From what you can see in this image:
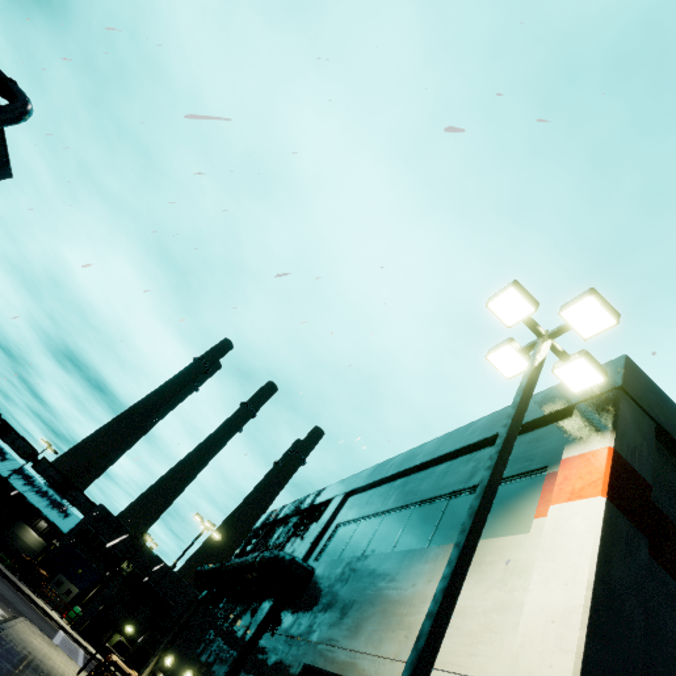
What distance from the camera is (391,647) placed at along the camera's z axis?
7459 mm

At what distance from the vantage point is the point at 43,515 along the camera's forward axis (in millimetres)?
53683

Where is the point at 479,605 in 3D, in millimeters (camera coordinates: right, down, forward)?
(2265, 4250, 6521)

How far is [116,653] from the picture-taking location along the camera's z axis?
42843mm

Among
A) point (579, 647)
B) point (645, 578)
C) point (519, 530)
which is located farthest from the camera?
point (519, 530)

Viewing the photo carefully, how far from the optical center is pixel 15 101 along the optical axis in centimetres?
2306

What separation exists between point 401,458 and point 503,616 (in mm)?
7838

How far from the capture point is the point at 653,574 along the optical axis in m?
5.90

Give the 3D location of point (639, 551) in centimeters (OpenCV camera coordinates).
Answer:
(427, 302, 568)

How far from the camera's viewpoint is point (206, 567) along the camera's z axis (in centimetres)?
2095

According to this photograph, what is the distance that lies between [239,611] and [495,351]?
47.5 ft

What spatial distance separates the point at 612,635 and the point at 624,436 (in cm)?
314

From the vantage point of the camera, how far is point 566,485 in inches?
262

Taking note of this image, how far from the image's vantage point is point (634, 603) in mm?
5198

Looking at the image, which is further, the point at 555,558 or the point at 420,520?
the point at 420,520

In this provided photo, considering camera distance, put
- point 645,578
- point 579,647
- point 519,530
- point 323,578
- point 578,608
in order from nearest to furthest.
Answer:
point 579,647 < point 578,608 < point 645,578 < point 519,530 < point 323,578

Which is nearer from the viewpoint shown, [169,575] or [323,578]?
[323,578]

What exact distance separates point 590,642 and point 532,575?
122cm

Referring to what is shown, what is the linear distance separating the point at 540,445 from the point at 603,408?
1.59 meters

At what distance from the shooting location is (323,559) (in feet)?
44.6

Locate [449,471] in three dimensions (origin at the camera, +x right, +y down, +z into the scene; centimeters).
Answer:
(297, 354, 1088)

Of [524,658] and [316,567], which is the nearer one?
[524,658]

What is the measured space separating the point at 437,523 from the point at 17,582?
163ft
